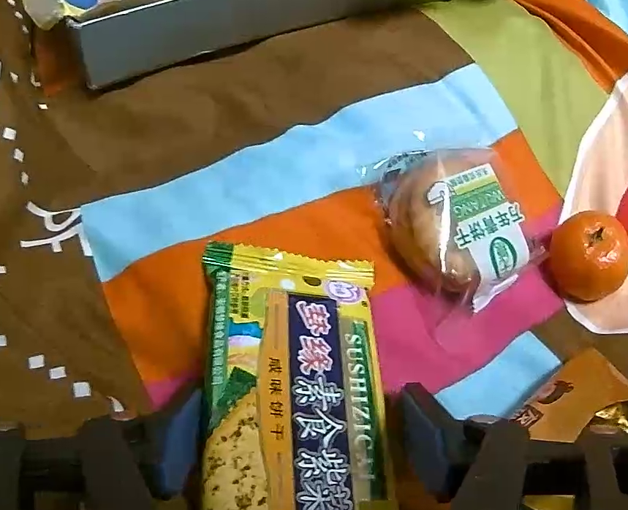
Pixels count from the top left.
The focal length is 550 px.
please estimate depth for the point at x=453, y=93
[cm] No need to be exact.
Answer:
24 cm.
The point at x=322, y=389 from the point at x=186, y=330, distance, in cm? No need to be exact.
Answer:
5 cm.
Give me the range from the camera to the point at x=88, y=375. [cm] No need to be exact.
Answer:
14 cm.
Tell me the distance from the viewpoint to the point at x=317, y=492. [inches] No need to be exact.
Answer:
5 in.
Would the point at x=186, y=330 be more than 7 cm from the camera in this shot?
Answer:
Yes.
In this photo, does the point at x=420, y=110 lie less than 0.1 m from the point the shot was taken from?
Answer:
No.
